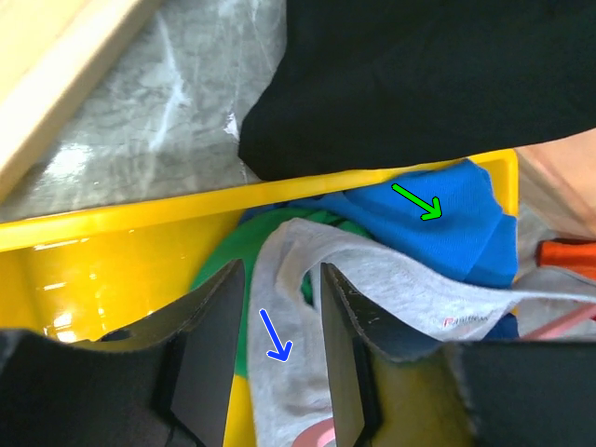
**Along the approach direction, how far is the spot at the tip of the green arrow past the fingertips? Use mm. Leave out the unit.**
73

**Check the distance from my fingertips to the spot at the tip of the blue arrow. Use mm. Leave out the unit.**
87

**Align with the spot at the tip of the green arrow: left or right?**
right

